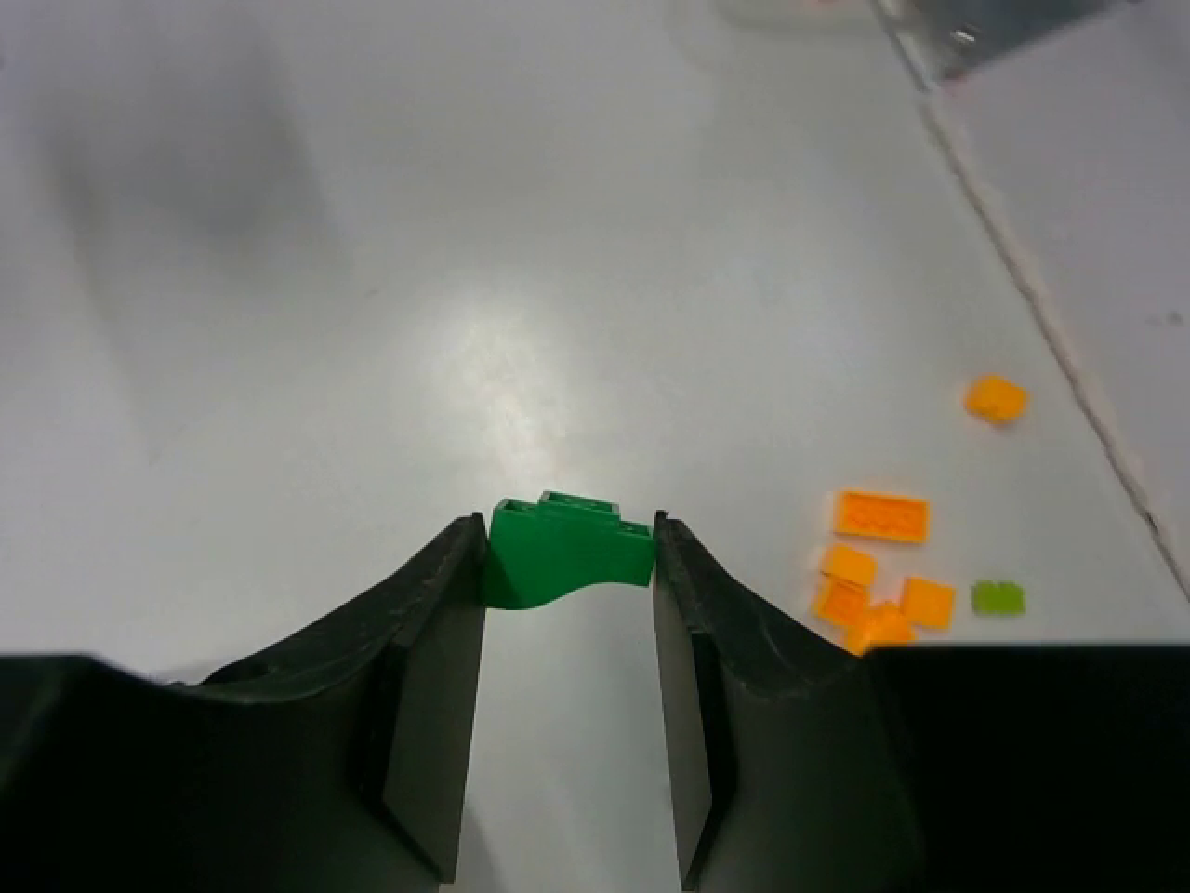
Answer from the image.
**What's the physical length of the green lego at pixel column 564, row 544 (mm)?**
31 millimeters.

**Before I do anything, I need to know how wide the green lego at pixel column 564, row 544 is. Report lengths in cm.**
1.9 centimeters.

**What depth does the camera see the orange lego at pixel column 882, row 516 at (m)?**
0.267 meters.

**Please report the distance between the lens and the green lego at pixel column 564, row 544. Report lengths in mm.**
136 millimeters.

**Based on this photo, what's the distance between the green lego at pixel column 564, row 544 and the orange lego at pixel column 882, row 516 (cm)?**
17.1 centimeters.

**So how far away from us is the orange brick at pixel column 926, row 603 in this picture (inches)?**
10.3 inches.

